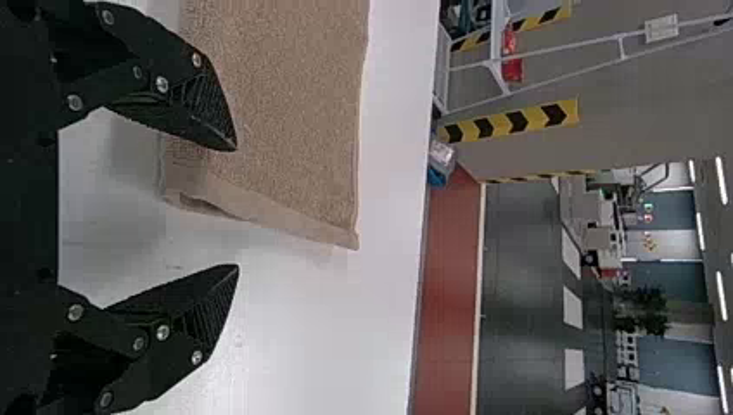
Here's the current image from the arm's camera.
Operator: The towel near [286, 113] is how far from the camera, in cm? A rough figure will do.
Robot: 27cm
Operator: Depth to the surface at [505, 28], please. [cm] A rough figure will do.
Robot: 203cm
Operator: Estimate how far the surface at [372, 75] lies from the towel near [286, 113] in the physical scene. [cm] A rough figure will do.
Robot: 14cm
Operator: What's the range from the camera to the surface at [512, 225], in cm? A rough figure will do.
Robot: 378cm
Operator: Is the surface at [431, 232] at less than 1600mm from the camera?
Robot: No
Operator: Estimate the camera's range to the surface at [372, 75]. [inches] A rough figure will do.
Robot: 15in
